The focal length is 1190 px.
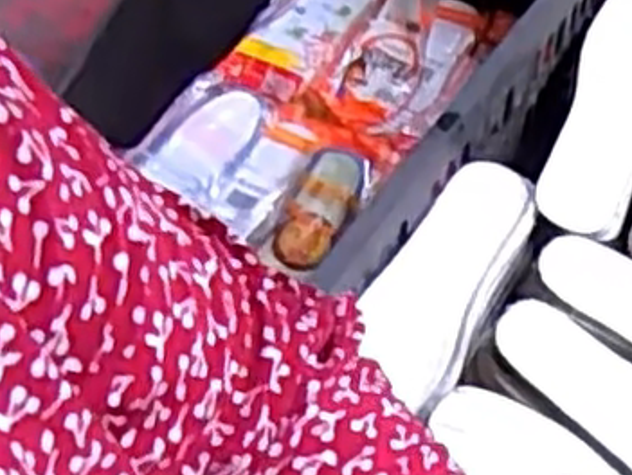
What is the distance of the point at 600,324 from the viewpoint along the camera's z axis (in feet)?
2.436

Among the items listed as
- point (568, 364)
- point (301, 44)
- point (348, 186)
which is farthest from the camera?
point (301, 44)

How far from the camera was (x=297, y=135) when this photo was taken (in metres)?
1.033

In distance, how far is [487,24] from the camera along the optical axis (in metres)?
1.105

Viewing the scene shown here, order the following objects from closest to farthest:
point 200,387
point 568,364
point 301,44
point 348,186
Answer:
point 200,387, point 568,364, point 348,186, point 301,44

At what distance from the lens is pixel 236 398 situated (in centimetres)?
32.5

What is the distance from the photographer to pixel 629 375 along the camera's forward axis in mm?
721

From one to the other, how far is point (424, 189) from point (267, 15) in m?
0.435

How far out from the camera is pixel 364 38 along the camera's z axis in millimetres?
1113

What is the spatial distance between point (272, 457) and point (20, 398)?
9.9 centimetres

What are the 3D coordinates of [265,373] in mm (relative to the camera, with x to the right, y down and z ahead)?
(-14, 37, 333)

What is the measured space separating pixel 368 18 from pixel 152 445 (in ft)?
2.869

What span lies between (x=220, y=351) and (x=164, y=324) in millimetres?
26

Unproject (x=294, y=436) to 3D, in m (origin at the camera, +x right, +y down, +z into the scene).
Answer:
(-0.006, 0.055, 0.333)

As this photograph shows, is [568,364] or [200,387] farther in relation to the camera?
[568,364]

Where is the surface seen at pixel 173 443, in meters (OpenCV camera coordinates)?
(-0.035, 0.052, 0.305)

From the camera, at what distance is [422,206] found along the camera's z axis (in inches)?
30.02

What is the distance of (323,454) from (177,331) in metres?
0.058

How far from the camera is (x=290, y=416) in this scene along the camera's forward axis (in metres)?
0.333

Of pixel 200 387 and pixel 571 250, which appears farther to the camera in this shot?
pixel 571 250

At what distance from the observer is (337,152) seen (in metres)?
1.005

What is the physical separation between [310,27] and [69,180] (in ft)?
2.850
